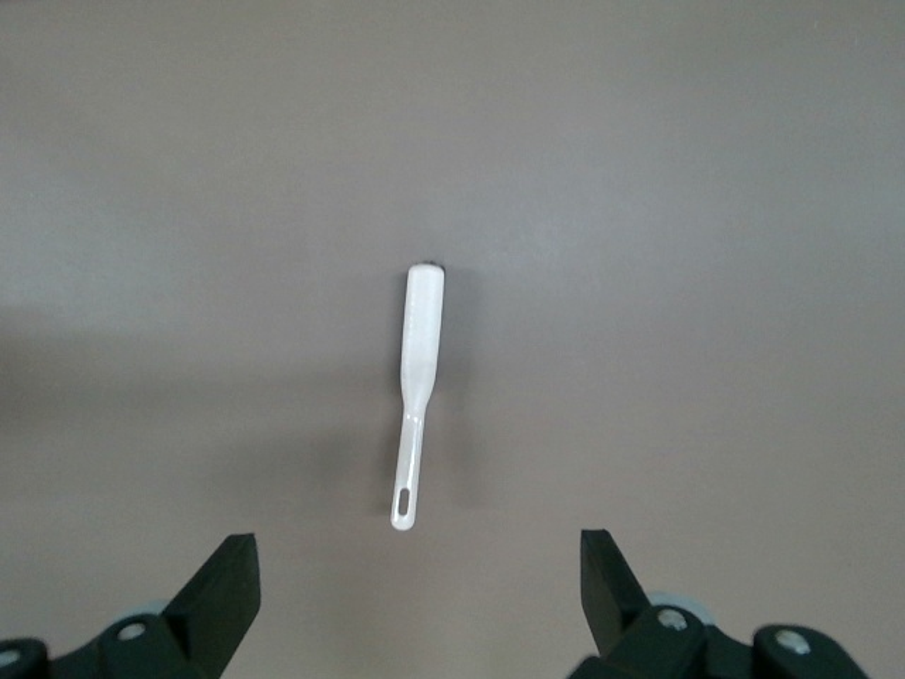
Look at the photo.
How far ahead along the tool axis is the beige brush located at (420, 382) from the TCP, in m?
It's 0.418 m.
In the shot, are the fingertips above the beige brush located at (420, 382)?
No.
